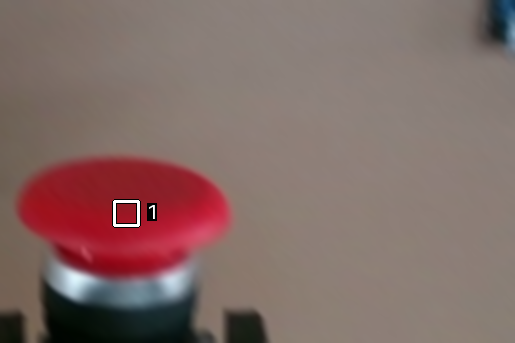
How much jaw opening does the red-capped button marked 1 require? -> approx. 4 cm
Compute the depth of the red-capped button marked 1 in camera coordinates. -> approx. 14 cm
